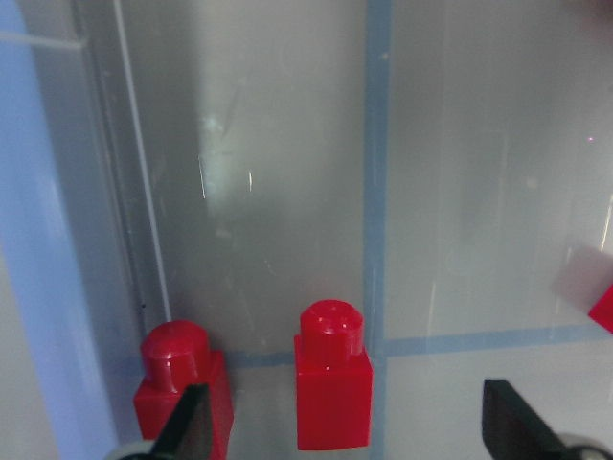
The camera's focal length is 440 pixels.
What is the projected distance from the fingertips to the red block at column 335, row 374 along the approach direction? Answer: 1.6 centimeters
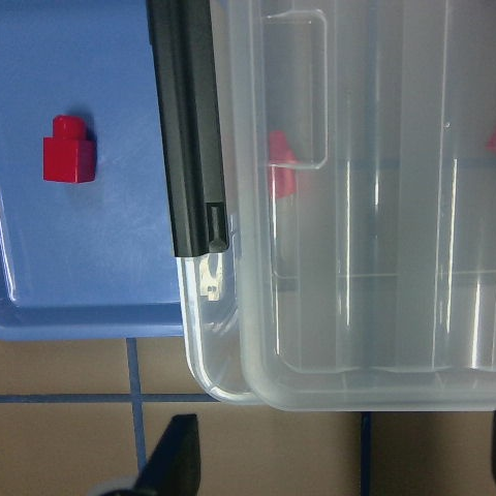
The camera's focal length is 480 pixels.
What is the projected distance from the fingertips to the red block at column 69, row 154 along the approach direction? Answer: 27.2 centimeters
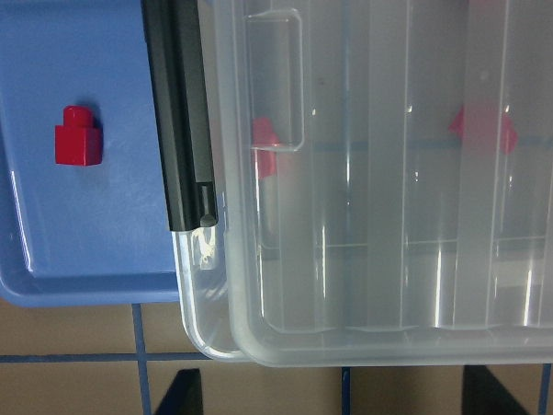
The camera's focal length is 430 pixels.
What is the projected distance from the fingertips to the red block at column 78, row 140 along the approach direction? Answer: 27.2 centimeters
